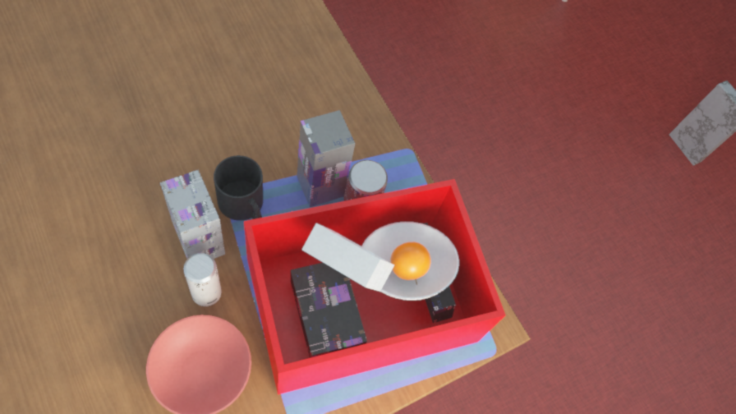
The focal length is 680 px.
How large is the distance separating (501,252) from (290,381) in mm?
1301

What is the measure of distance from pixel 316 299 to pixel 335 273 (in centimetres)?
6.0

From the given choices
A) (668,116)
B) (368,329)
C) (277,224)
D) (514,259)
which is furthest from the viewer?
(668,116)

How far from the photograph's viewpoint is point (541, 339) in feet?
7.080

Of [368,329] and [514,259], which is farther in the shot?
[514,259]

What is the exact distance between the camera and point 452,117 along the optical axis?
2.490 metres

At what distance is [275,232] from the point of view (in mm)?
1184

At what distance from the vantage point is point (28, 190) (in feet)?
4.250

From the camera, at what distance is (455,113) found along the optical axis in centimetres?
249.8

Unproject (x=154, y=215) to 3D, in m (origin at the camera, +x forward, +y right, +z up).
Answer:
(1.305, -0.410, -0.017)

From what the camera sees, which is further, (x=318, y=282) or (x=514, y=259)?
(x=514, y=259)

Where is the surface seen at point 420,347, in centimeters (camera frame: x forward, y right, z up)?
(116.1, 9.0, -23.9)

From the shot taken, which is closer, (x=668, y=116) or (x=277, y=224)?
(x=277, y=224)

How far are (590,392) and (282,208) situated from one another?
1277 millimetres

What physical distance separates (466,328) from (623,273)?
53.54 inches

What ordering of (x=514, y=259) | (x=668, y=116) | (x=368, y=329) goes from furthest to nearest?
(x=668, y=116) → (x=514, y=259) → (x=368, y=329)

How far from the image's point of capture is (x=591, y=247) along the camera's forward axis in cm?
232.5

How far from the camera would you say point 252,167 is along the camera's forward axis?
1.291 metres

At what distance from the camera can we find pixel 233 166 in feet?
4.256

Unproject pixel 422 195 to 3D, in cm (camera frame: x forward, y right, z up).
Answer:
(122.3, 9.8, 2.0)

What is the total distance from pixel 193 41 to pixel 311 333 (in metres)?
0.722

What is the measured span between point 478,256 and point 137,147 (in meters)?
0.710

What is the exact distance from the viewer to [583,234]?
2344 mm
